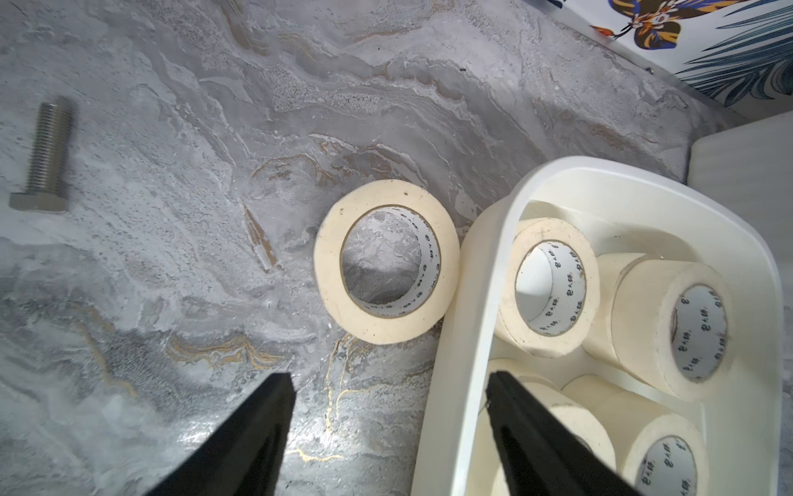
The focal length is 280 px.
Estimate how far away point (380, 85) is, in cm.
24.7
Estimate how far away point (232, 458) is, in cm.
6.5
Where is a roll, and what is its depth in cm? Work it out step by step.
Location: (389, 323)
Opposite edges: (314, 262), (458, 262)
Apparent span = 458 - 314 = 144 px
Actual span ≈ 11.1 cm
Depth = focal length × actual span / apparent span = 280 × 11.1 / 144 = 21.6 cm
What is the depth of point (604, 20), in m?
0.334
